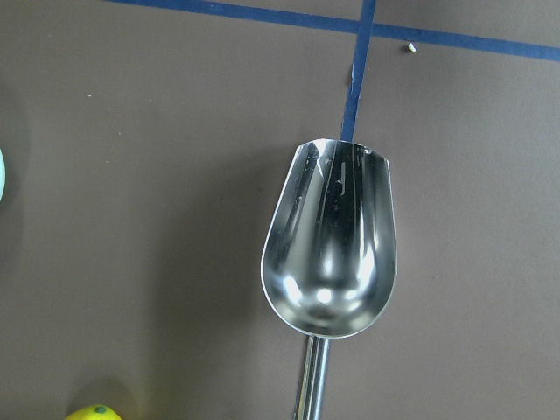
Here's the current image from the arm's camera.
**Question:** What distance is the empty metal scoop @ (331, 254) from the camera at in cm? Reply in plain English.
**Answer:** I'd say 30.4 centimeters.

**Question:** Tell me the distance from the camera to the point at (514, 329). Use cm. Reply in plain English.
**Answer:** 32.4 centimeters.

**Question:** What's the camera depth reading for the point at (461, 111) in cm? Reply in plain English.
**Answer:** Close to 31.7 centimeters.

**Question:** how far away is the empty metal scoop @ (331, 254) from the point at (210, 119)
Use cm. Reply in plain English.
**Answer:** Estimated: 14.5 centimeters.

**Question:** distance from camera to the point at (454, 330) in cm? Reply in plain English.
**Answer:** It's about 32.7 centimeters away.

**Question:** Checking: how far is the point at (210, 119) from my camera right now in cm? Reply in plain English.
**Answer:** Estimated at 32.9 centimeters.

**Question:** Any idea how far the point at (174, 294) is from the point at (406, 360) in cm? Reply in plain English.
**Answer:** About 19.9 centimeters, straight-line.

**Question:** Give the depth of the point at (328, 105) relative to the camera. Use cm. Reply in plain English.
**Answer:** Maybe 32.3 centimeters.

